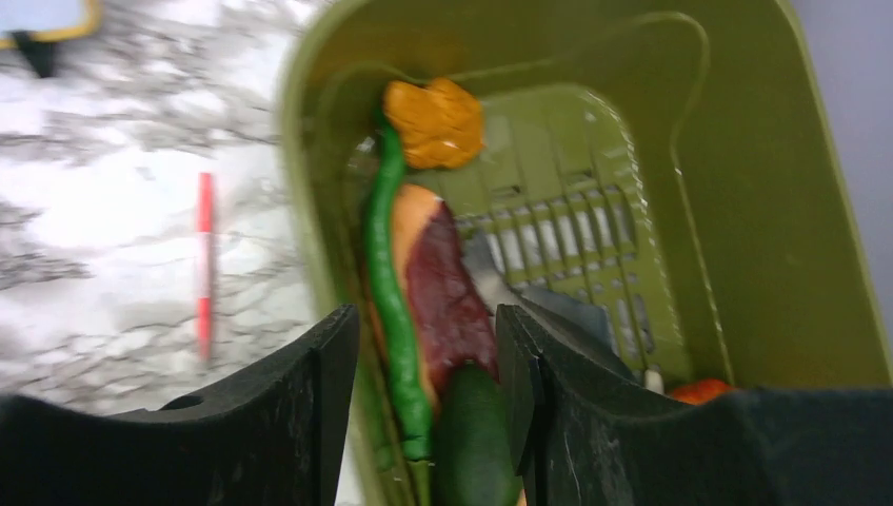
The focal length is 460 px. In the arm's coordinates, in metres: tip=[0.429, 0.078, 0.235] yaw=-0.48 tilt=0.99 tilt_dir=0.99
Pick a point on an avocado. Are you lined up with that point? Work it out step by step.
Avocado: at (475, 480)
Going straight down, the gripper lands at: (399, 309)
Error right in the image ≈ 0.042 m
Error up in the image ≈ -0.099 m
Image right, in the arm's axes = (cos(yaw), sin(yaw)) = (cos(-0.48), sin(-0.48)) = (0.887, -0.462)
Image up, in the arm's axes = (-sin(yaw), cos(yaw)) = (0.462, 0.887)
Move = error right × image right + error up × image up = 0.042 × (0.887, -0.462) + (-0.099) × (0.462, 0.887) = (-0.008, -0.107) m
New position = tip + move = (0.429, 0.078) + (-0.008, -0.107) = (0.421, -0.029) m
Length of the move = √((-0.008)² + (-0.107)²) = 0.107 m
Lined up (within 0.02 m)? 0.107 ≥ 0.02, so no
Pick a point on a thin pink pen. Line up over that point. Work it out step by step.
Thin pink pen: at (205, 181)
Going straight down, the gripper lands at: (399, 309)
Error right in the image ≈ -0.142 m
Error up in the image ≈ 0.096 m
Image right, in the arm's axes = (cos(yaw), sin(yaw)) = (cos(-0.48), sin(-0.48)) = (0.887, -0.462)
Image up, in the arm's axes = (-sin(yaw), cos(yaw)) = (0.462, 0.887)
Move = error right × image right + error up × image up = -0.142 × (0.887, -0.462) + 0.096 × (0.462, 0.887) = (-0.082, 0.151) m
New position = tip + move = (0.429, 0.078) + (-0.082, 0.151) = (0.347, 0.229) m
Length of the move = √((-0.082)² + 0.151²) = 0.172 m
Lined up to begin with (within 0.02 m)? 0.172 ≥ 0.02, so no
